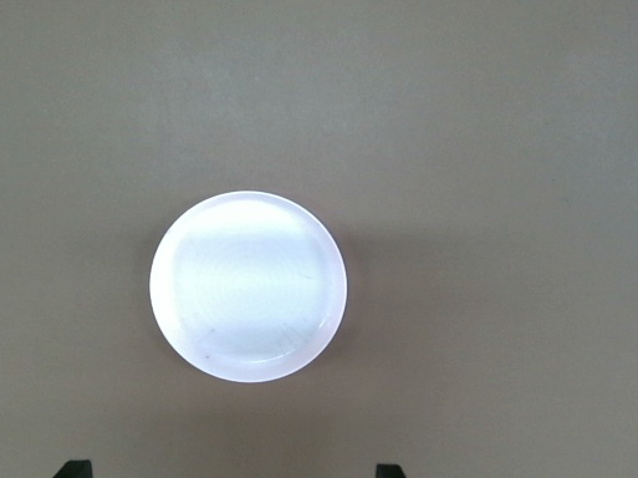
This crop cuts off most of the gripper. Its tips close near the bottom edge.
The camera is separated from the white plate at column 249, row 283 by 18.3 inches.
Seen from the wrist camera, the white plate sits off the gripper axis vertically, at 1.6 inches up.
